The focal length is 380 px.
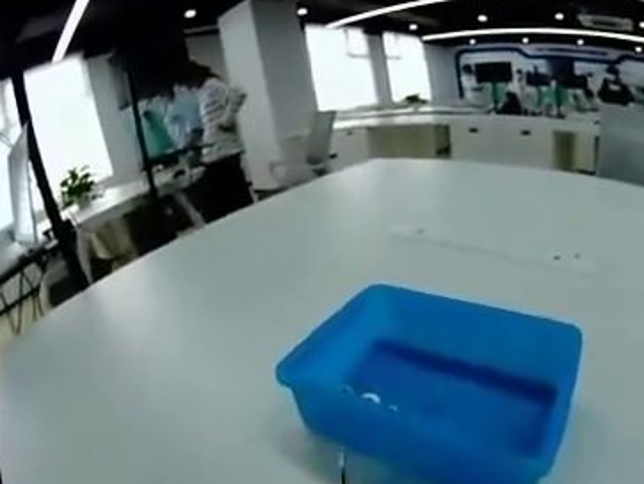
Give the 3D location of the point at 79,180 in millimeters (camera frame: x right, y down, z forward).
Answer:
(-1881, -568, 2482)

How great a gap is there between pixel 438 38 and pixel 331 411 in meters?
6.085

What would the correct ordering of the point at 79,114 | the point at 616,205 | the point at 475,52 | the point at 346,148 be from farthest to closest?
1. the point at 475,52
2. the point at 79,114
3. the point at 346,148
4. the point at 616,205

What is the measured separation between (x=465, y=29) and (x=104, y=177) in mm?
5073

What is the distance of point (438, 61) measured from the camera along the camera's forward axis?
518.5cm

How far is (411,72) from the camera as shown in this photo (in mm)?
5124

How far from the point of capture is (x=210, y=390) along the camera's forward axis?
0.287 m

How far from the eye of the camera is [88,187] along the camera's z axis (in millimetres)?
2550

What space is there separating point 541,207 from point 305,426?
0.549 meters

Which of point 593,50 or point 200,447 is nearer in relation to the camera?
point 200,447

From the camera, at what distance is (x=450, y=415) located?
21.5cm

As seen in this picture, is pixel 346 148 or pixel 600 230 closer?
pixel 600 230

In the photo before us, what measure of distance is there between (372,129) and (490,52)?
341.6 centimetres

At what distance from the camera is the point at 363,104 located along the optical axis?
478.1cm

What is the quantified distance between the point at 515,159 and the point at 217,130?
1.756 metres

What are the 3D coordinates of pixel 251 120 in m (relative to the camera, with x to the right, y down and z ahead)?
(-0.685, -1.210, 3.517)

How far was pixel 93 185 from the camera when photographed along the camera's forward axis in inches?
101.42

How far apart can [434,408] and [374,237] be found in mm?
341

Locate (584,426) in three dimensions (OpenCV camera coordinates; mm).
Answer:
(171, 111, 178)

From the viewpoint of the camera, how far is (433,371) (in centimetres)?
25.7

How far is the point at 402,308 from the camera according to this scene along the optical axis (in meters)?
0.279

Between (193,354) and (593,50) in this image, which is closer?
(193,354)

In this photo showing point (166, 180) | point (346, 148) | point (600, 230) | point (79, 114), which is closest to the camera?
point (600, 230)
